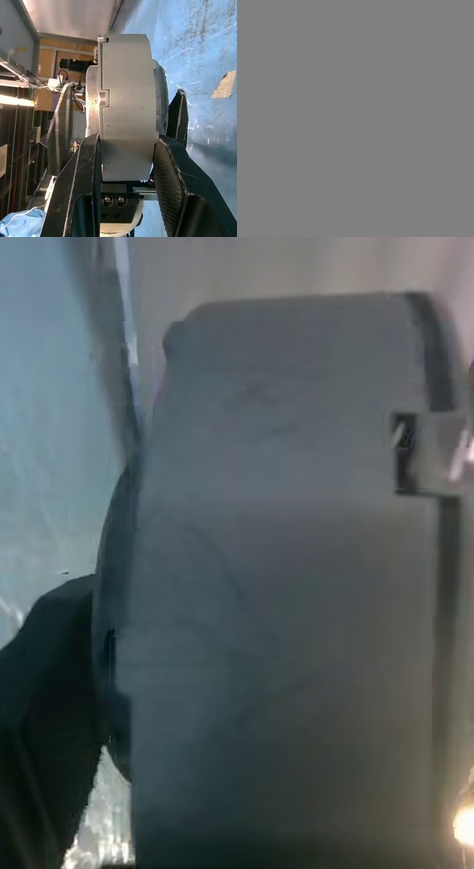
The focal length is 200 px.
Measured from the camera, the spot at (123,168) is 99mm away.
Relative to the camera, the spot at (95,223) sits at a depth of 66mm.
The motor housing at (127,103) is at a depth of 89mm.
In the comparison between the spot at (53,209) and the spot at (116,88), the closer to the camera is the spot at (53,209).
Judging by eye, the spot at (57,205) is 59mm from the camera.
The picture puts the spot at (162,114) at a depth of 98mm.
